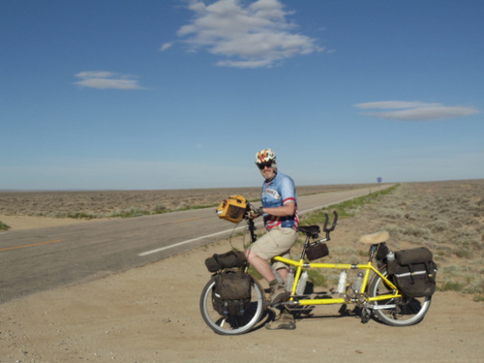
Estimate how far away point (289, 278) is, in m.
5.89
